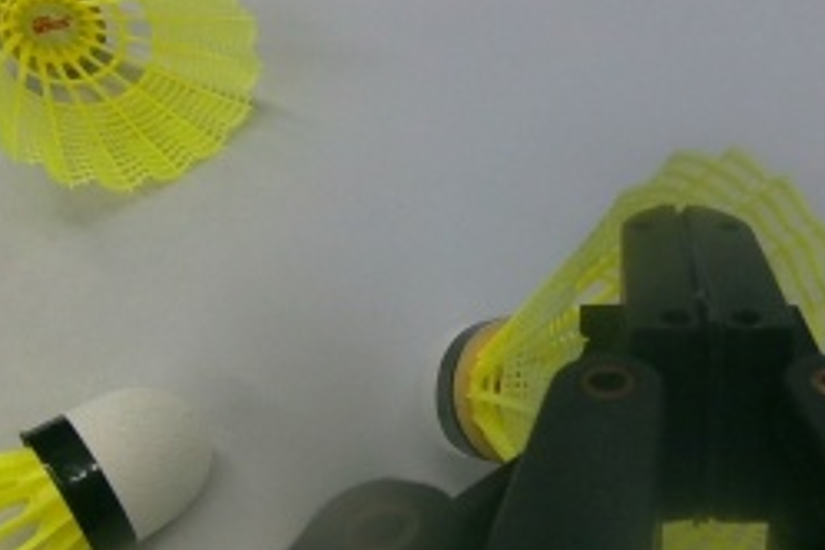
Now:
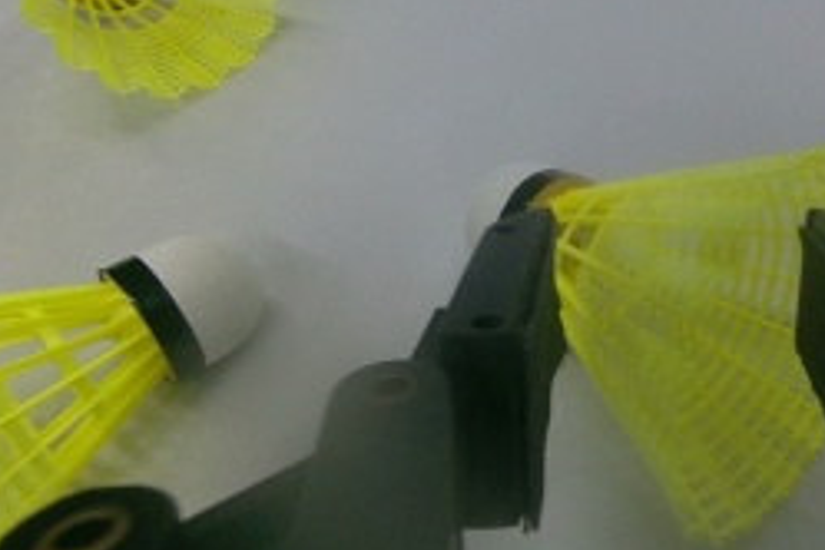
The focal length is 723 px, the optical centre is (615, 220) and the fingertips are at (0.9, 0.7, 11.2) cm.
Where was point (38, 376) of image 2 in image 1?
out of view
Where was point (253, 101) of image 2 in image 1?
[217, 196]
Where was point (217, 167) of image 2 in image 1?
[169, 279]
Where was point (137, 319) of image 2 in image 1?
[59, 503]
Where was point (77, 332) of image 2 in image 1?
out of view
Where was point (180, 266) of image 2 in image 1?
[115, 434]
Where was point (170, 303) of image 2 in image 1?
[100, 478]
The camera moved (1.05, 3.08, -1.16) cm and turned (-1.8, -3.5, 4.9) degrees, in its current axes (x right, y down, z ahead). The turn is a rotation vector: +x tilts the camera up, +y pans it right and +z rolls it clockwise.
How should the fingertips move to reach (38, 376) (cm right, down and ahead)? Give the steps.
In image 1: out of view, so can't triangulate
Depth: about 14.2 cm
Right of the camera: about -11.5 cm
Down from the camera: about 3.1 cm
Offset = (right, down, depth) - fingertips = (-11.5, 3.1, 14.2) - (0.9, 0.7, 11.2) = (-12.4, 2.4, 3.0) cm
Between the fingers? no
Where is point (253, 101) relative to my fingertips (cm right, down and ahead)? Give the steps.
In image 1: (217, 196)
Lens distortion: small
Without the rotation = (217, 196) rotated by (1.8, 3.5, -4.9) degrees = (271, 206)
Shift in y = 206 - 101 = 105 px
Pixels from centre = 206 - 220 = -14 px
Depth = (focal length * move down - pixels from centre * move ahead) / shift = (723 * 3.08 - (-14) * (-1.16)) / 105 = (2226.84 - 16.24) / 105 = 2210.6 / 105 = 21.1 cm
Right of the camera = (x - centre x) * depth / focal length = (253 - 615) * 21.1 / 723 = -10.6 cm
Down from the camera = (y - centre y) * depth / focal length = (101 - 220) * 21.1 / 723 = -3.5 cm
Offset = (right, down, depth) - fingertips = (-10.6, -3.5, 21.1) - (0.9, 0.7, 11.2) = (-11.5, -4.2, 9.9) cm
Between the fingers? no
